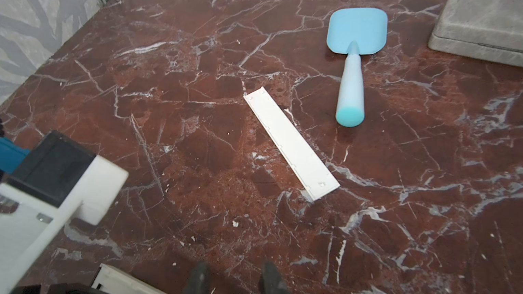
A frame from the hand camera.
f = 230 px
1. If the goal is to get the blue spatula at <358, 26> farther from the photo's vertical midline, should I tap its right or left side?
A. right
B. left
B
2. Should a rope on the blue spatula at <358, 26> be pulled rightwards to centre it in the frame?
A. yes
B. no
B
